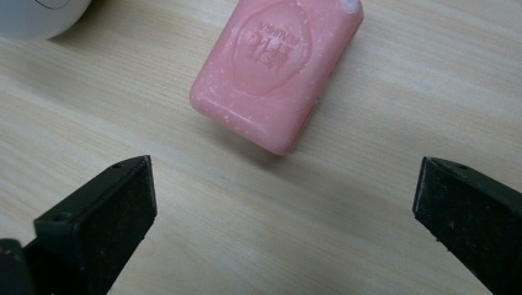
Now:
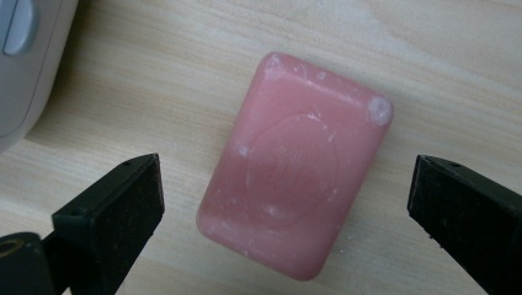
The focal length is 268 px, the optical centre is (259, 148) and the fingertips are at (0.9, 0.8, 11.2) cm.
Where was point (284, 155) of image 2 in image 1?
[267, 34]
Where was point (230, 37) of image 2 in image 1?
out of view
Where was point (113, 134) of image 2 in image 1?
[134, 45]
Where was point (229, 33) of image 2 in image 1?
out of view
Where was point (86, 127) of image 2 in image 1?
[113, 39]
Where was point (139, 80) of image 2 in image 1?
[162, 3]
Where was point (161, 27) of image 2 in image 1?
out of view
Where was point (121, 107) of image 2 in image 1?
[144, 24]
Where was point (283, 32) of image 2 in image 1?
out of view
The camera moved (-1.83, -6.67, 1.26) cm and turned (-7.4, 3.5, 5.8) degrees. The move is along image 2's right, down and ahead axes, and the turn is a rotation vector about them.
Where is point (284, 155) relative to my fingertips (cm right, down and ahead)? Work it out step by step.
Match in image 1: (267, 34)
Lens distortion: small
Corrected for the turn = (267, 34) rotated by (7.4, -3.5, -5.8) degrees = (236, -9)
Shift in y = -9 - 155 = -164 px
Pixels from centre = -9 - 148 = -157 px
Depth = (focal length * move down - pixels from centre * move ahead) / shift = (268 * (-6.67) - (-157) * 1.26) / (-164) = (-1787.56 - (-197.82)) / (-164) = -1589.74 / (-164) = 9.7 cm
Right of the camera = (x - centre x) * depth / focal length = (284 - 259) * 9.7 / 268 = 0.9 cm
Down from the camera = (y - centre y) * depth / focal length = (155 - 148) * 9.7 / 268 = 0.3 cm
Offset = (right, down, depth) - fingertips = (0.9, 0.3, 9.7) - (0.9, 0.8, 11.2) = (0.0, -0.5, -1.5) cm
If I closed now, would that point be between the fingertips? yes
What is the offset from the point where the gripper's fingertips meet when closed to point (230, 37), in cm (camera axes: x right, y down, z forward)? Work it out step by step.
Match in image 1: out of view, so can't triangulate
Depth by eye: about 12.6 cm
Right of the camera = (x - centre x) * depth / focal length = (230 - 259) * 12.6 / 268 = -1.4 cm
Down from the camera = (y - centre y) * depth / focal length = (37 - 148) * 12.6 / 268 = -5.2 cm
Offset = (right, down, depth) - fingertips = (-1.4, -5.2, 12.6) - (0.9, 0.8, 11.2) = (-2.3, -6.0, 1.4) cm
If I closed now, would that point be between the fingertips? no
